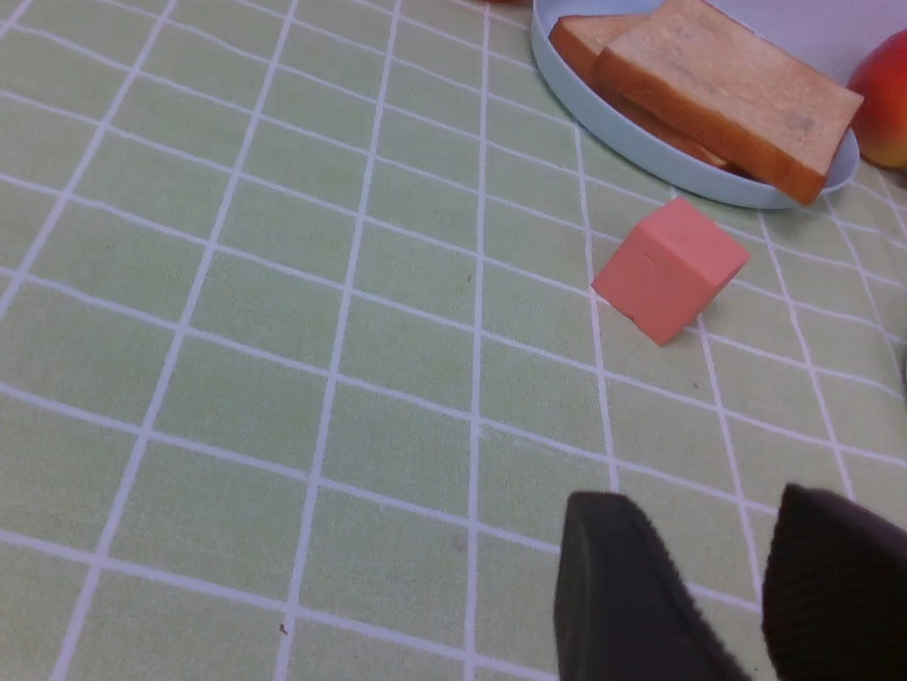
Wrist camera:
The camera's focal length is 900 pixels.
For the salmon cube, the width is 4.7cm.
